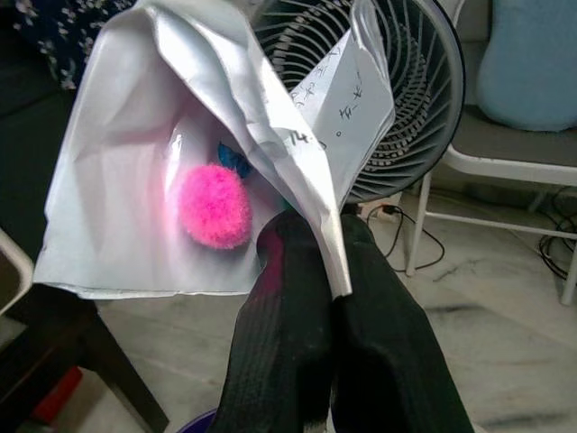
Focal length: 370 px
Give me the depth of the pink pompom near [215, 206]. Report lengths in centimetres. around 9.8 cm
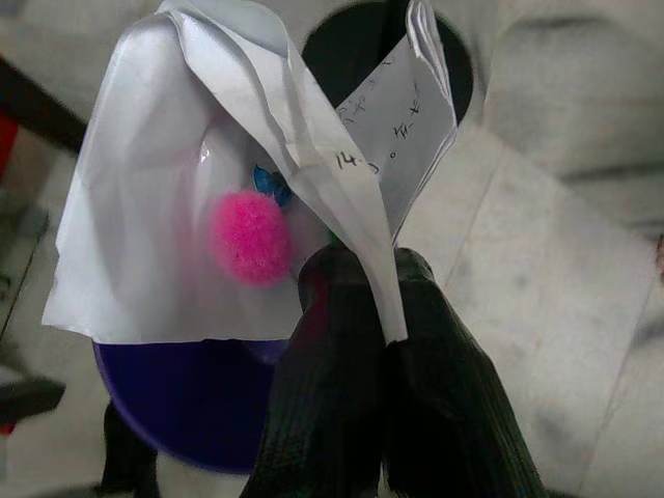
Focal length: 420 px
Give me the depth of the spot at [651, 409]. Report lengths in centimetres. around 59.8 cm
